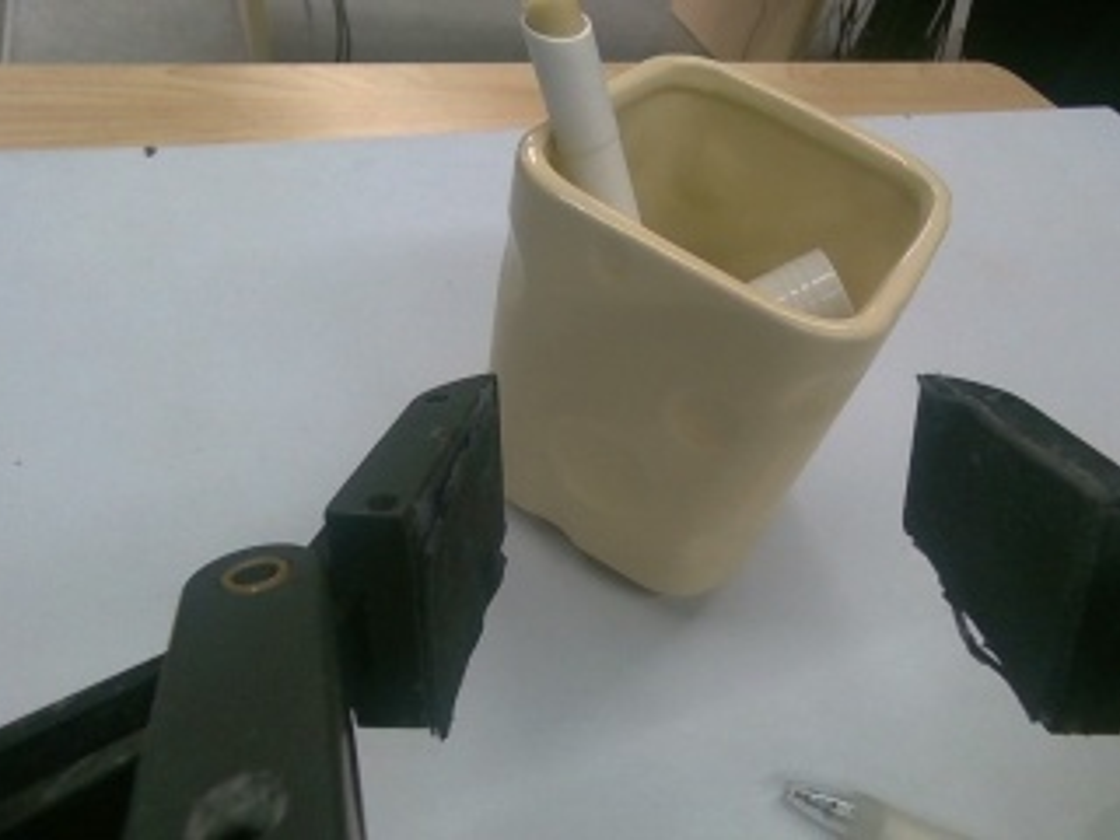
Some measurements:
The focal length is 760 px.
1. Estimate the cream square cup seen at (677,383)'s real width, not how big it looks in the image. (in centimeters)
7.7
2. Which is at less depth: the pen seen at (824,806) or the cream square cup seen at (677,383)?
cream square cup
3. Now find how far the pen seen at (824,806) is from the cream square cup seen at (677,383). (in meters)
0.117
